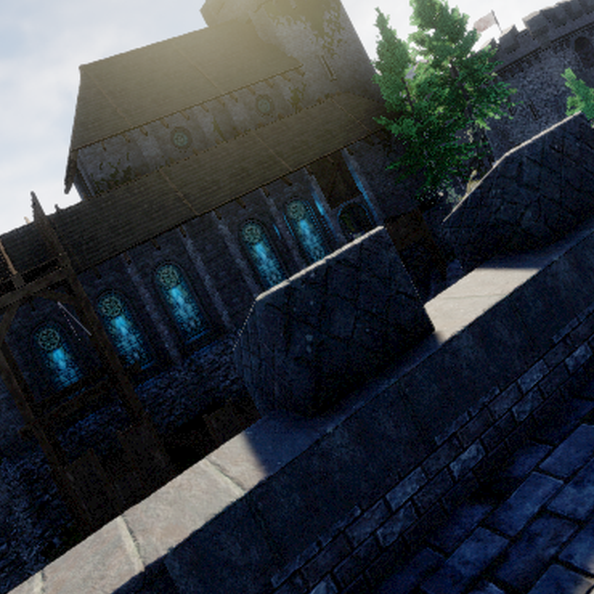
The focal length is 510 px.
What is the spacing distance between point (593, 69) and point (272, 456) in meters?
56.0

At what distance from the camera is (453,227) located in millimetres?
6083

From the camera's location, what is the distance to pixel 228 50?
3118 cm

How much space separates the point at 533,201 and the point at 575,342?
4.47 feet

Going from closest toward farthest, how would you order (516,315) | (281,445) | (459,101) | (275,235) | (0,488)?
(281,445) < (516,315) < (0,488) < (275,235) < (459,101)

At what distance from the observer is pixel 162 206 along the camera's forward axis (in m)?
24.7

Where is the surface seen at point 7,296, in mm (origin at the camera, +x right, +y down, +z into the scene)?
(-8950, -67, 15096)

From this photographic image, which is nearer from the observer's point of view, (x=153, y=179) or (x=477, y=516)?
(x=477, y=516)

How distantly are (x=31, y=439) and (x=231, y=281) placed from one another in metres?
11.3

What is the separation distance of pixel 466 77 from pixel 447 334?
98.8 feet

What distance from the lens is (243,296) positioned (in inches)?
1031

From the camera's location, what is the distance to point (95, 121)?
26.1 m

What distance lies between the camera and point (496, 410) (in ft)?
14.5

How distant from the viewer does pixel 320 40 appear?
32.7m

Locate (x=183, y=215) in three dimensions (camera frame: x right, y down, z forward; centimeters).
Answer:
(-564, -409, 2454)

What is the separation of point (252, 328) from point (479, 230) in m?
3.06

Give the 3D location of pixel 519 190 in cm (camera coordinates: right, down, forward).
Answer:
(214, -108, 516)

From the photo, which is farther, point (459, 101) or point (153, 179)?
point (459, 101)

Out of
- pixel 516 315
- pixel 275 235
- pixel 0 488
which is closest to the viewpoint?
pixel 516 315

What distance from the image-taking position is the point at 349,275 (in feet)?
13.7

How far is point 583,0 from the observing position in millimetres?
49559

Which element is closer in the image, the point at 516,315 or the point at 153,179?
the point at 516,315

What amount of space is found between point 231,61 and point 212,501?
31.8 metres
